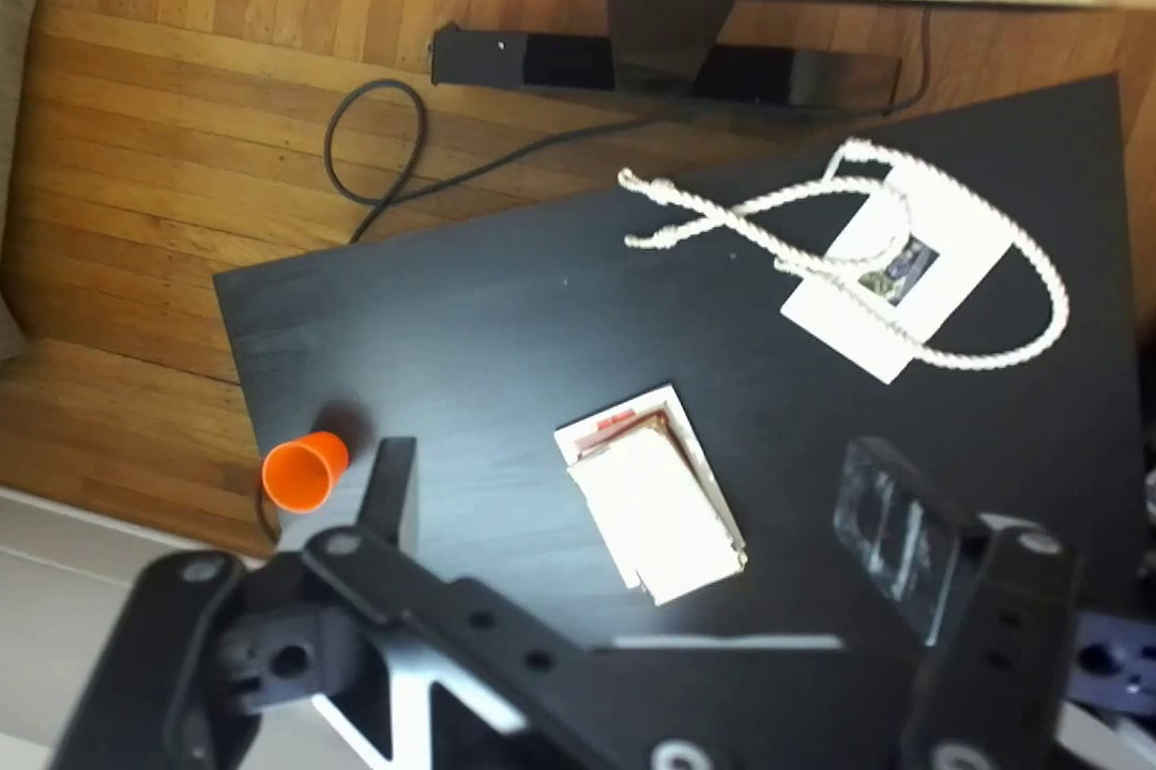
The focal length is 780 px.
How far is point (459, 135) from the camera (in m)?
1.29
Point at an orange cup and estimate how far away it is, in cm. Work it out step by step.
Position in the image: (305, 463)
Endpoints: (264, 488), (348, 459)
Span in pixels = √((348 − 264)² + (488 − 459)²) = 89 px
Physical span ≈ 9.4 cm
Depth = focal length × physical span / span in pixels = 780 × 9.4 / 89 = 82.4 cm
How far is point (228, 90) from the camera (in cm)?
135.1
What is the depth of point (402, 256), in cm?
84.1
